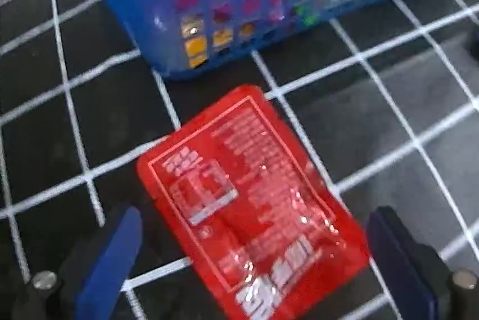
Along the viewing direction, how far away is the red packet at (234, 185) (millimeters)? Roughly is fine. ~132 millimeters.
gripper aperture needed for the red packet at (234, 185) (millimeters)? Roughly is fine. ~60 millimeters.
